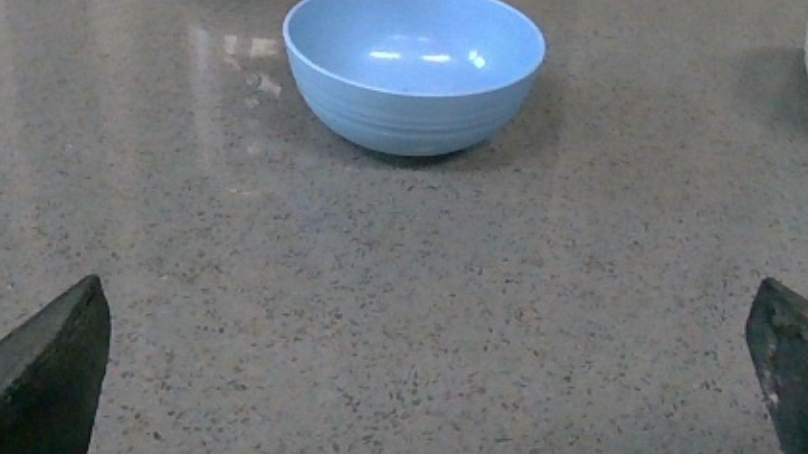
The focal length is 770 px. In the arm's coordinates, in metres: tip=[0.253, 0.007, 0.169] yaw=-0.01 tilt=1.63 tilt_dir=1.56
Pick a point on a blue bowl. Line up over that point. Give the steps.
Blue bowl: pixel (408, 66)
Spot straight below the gripper: below the picture
Offset right in the picture ≈ 0.029 m
Offset up in the picture ≈ 0.347 m
Picture right, in the arm's axes = (cos(yaw), sin(yaw)) = (cos(-0.01), sin(-0.01)) = (1.000, -0.010)
Picture up, in the arm's axes = (-sin(yaw), cos(yaw)) = (0.010, 1.000)
Move = offset right × picture right + offset up × picture up = 0.029 × (1.000, -0.010) + 0.347 × (0.010, 1.000) = (0.032, 0.347) m
New position = tip + move = (0.253, 0.007) + (0.032, 0.347) = (0.285, 0.354) m
Distance to move = √(0.032² + 0.347²) = 0.348 m
Lined up already (within 0.02 m)? 0.348 ≥ 0.02, so no
